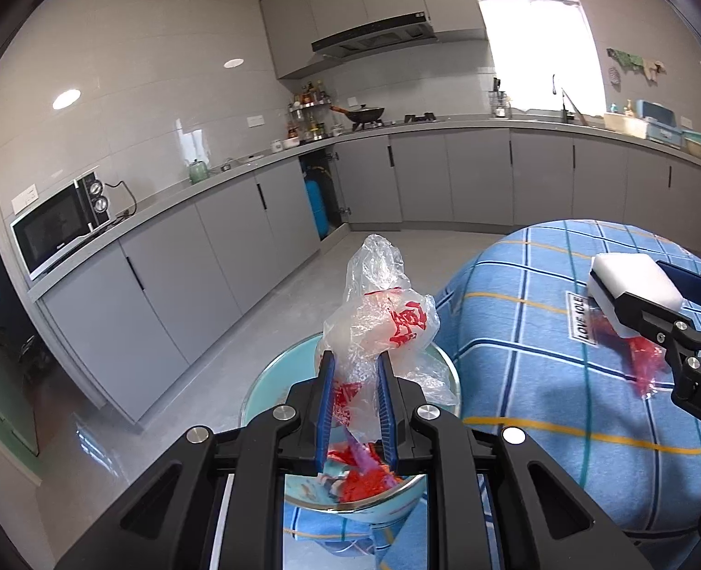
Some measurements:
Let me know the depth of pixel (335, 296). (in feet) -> Looking through the camera, pixel (335, 296) is about 5.1 feet away.
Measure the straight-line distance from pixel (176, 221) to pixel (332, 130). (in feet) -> A straight line from pixel (176, 221) to pixel (332, 130) would be 5.7 feet long.
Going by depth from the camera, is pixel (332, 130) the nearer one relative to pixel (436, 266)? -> No
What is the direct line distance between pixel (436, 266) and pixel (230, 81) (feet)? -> Pixel (436, 266) and pixel (230, 81) are 6.7 feet apart.
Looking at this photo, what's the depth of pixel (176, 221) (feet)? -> Along the camera's viewing axis, pixel (176, 221) is 3.3 feet out.
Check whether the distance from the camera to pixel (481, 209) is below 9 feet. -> Yes
